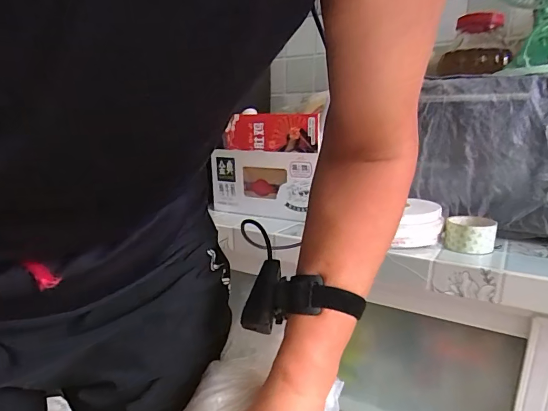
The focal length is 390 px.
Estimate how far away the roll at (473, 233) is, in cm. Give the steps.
Edge pixels: (442, 235), (496, 235)
Actual size ≈ 9.3 cm
Apparent size = 496 - 442 = 54 px
Depth = focal length · actual size / apparent size = 390 · 9.3 / 54 = 67.2 cm
